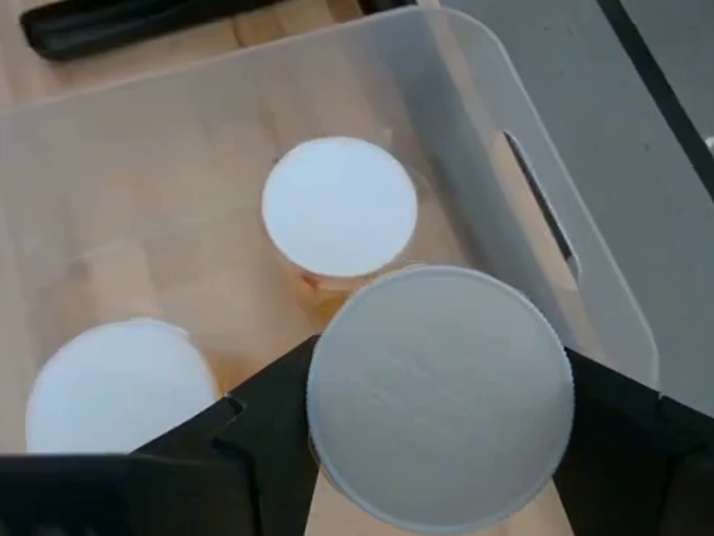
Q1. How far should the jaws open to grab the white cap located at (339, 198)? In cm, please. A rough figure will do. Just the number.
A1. 4

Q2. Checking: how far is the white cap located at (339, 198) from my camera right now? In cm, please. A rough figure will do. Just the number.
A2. 14

